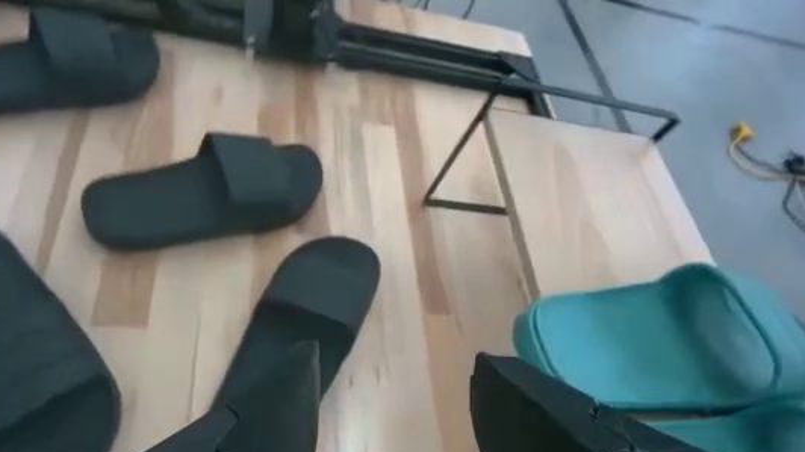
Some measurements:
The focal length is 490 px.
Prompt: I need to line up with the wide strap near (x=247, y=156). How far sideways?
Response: Left 11.0 cm

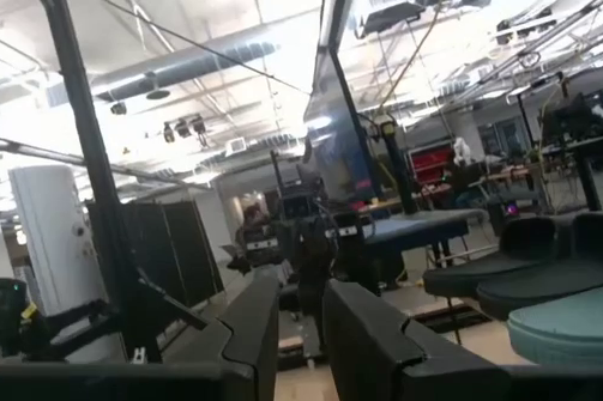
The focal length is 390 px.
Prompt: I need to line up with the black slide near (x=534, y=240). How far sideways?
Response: Right 29.4 cm

